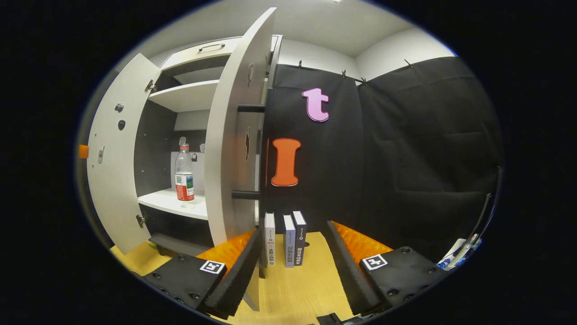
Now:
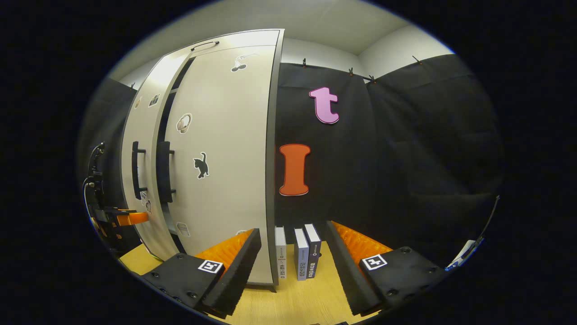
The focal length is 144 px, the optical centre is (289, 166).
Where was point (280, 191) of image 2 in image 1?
[271, 181]
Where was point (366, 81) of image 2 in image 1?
[357, 83]
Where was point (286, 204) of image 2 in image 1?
[276, 193]
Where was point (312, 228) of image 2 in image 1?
[300, 215]
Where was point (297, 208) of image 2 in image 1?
[286, 197]
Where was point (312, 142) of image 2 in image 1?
[303, 138]
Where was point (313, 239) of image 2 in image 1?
[300, 223]
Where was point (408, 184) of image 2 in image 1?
[393, 180]
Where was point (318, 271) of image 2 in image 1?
[305, 257]
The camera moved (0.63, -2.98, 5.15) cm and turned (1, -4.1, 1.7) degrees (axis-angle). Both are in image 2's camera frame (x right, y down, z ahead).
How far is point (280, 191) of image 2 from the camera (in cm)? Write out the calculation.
Same point in image 1: (271, 181)
Lens distortion: small
With the camera's turn undone = (271, 181) rotated by (-1, 4.1, -1.7) degrees = (282, 184)
Parallax in y = 184 − 191 = -7 px, too small to triangulate
Estimated depth ≈ 74.6 cm
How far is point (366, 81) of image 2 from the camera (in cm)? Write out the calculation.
Same point in image 1: (357, 83)
Lens distortion: too large to triangulate
Estimated depth ≈ 82.7 cm
